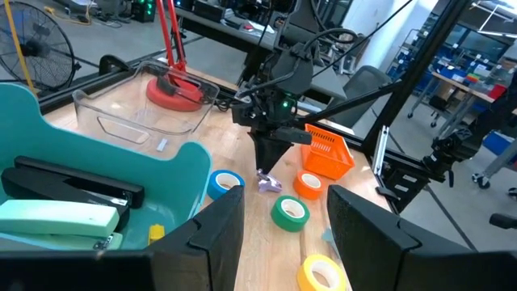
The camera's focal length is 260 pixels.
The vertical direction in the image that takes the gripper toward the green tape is down.
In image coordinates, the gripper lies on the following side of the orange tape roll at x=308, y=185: left.
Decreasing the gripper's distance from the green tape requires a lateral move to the right.
